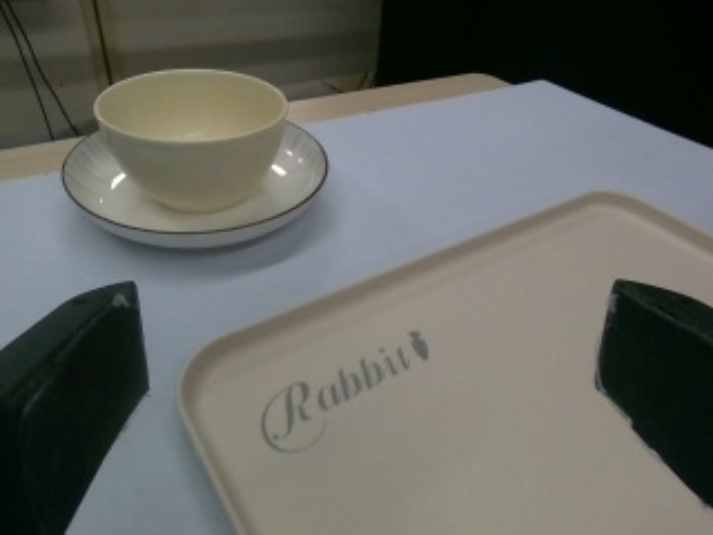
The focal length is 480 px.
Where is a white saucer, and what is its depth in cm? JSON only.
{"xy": [99, 188], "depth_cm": 33.6}
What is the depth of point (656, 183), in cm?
43.7
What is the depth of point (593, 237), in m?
0.354
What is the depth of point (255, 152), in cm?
29.3
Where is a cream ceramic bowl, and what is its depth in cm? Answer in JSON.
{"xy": [190, 123], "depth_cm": 37.1}
